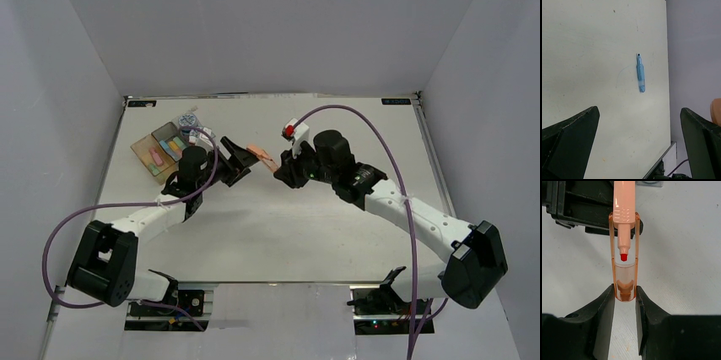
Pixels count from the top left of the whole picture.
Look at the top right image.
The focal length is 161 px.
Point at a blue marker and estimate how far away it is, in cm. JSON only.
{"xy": [640, 73], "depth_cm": 47.5}
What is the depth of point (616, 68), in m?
0.389
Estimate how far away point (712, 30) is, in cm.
69.0
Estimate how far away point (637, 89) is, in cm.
48.1
